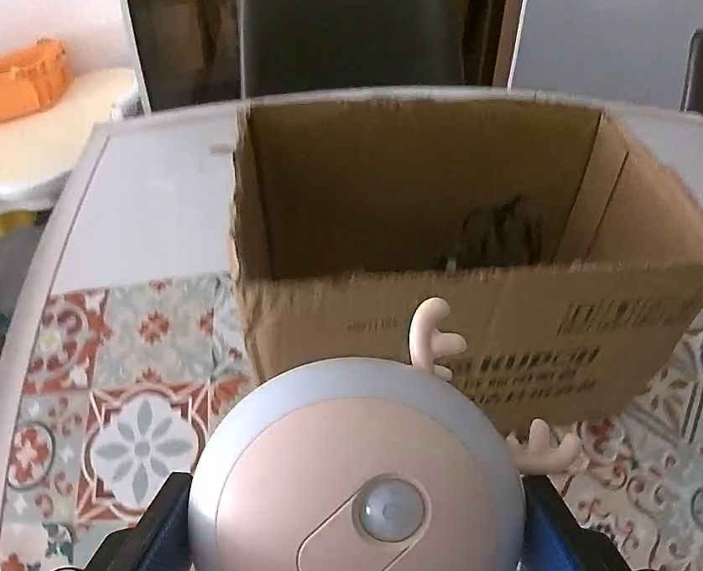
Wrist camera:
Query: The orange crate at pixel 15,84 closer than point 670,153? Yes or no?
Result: no
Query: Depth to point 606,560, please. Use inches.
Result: 2.9in
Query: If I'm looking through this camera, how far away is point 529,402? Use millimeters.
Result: 270mm
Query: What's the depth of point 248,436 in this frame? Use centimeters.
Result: 9.2cm
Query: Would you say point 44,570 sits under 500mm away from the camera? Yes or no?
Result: yes
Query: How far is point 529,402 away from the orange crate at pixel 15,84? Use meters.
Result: 1.428m
